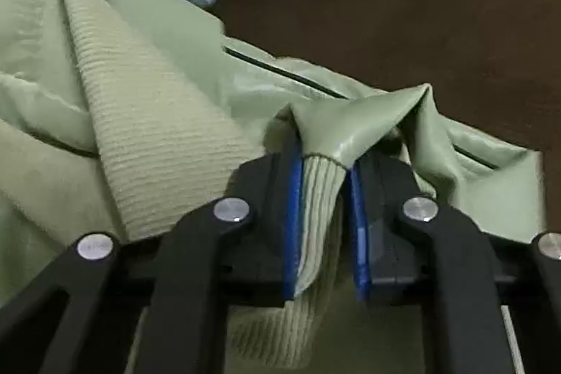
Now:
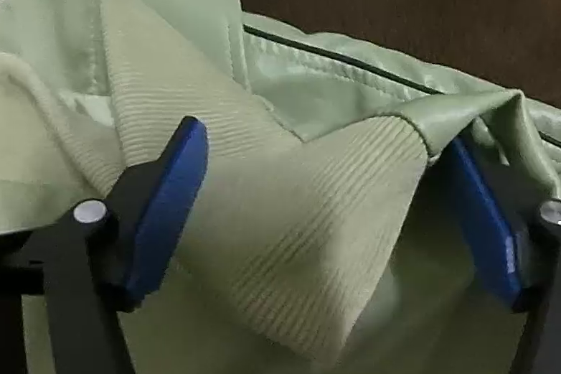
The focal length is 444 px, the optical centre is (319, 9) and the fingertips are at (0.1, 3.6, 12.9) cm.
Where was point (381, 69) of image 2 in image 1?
[333, 91]
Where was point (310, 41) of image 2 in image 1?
[277, 63]
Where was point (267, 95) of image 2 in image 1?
[240, 105]
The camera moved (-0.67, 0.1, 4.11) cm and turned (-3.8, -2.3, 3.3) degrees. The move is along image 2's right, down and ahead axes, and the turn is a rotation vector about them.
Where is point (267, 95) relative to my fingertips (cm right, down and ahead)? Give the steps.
Same point in image 1: (240, 105)
Lens distortion: too large to triangulate
Depth ≈ 17.0 cm
Right of the camera = (x - centre x) · depth / focal length = (267 - 319) · 17.0 / 444 = -2.0 cm
Down from the camera = (y - centre y) · depth / focal length = (95 - 9) · 17.0 / 444 = 3.3 cm
From the fingertips = (right, down, depth) - fingertips = (-2.0, 3.3, 17.0) - (0.1, 3.6, 12.9) = (-2.1, -0.3, 4.1) cm
Is that point where the fingertips would close? no
